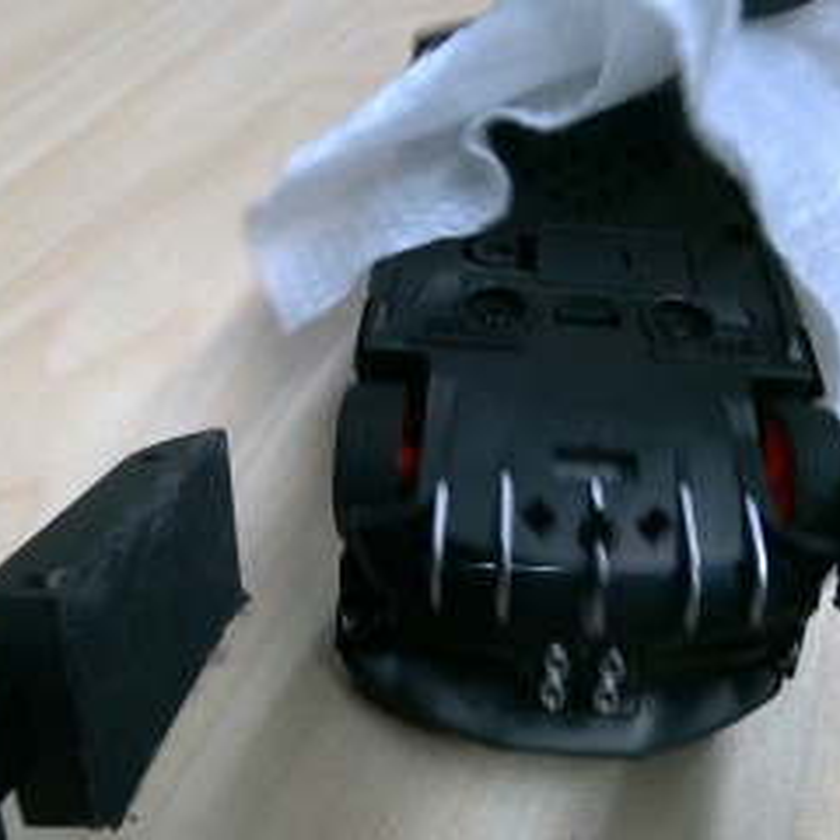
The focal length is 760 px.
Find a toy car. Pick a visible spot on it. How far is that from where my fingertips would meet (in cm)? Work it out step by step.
Where the fingertips would meet: at (537, 471), depth ≈ 11.4 cm
Toy car: at (593, 463), depth ≈ 8.3 cm
Forward = object depth - fingertip depth = 8.3 - 11.4 = -3.1 cm
Right of the fingertips ≈ 0.4 cm
Down from the fingertips ≈ -0.3 cm
Distance = sqrt(forward^2 + right^2 + down^2) = sqrt((-3.1)^2 + 0.4^2 + (-0.3)^2) = 3.1 cm
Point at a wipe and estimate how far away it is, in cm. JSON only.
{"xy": [831, 85], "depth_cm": 13.7}
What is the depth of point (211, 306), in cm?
15.0
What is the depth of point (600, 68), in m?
0.124
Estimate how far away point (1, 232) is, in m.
0.154
